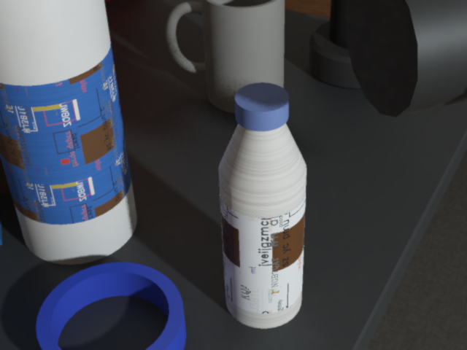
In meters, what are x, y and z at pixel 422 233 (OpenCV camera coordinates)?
(0.151, 0.047, 0.602)

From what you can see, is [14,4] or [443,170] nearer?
[14,4]

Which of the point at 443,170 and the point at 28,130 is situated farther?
the point at 443,170

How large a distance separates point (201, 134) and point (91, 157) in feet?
0.613

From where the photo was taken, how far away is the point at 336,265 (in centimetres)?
54.5

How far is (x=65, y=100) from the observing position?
46.9cm

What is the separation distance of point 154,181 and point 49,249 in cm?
11.5

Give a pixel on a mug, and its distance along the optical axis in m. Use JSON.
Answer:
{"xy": [233, 45], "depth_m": 0.656}

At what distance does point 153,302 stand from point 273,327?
0.280ft

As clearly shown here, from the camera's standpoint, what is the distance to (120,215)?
55.2 centimetres

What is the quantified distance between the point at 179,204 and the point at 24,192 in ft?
0.434

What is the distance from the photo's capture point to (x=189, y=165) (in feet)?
2.109

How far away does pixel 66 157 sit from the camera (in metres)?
0.495

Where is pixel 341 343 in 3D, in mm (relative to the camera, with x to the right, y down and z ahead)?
(71, 110, 491)

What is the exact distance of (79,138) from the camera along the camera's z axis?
490mm

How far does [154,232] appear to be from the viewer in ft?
1.900

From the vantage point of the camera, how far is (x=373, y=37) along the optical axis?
342 mm

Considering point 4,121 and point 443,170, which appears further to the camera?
point 443,170
